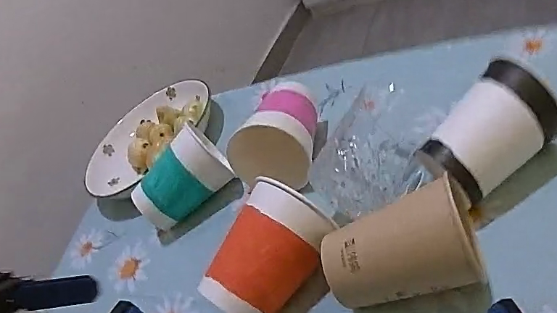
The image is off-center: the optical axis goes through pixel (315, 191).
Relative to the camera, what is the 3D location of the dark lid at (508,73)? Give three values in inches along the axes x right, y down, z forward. (5.2, -3.0, 10.6)
